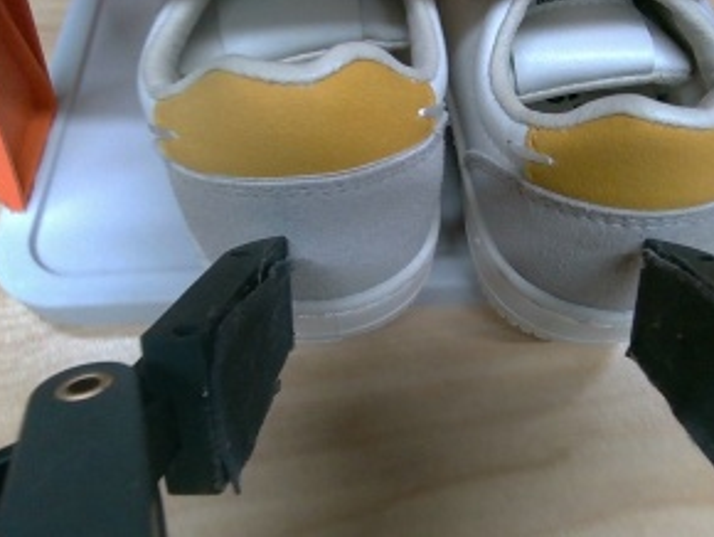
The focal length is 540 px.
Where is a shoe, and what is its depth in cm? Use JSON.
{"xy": [259, 166], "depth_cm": 8.2}
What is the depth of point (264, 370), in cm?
8.2
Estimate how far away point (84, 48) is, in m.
0.18
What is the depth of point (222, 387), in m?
0.07
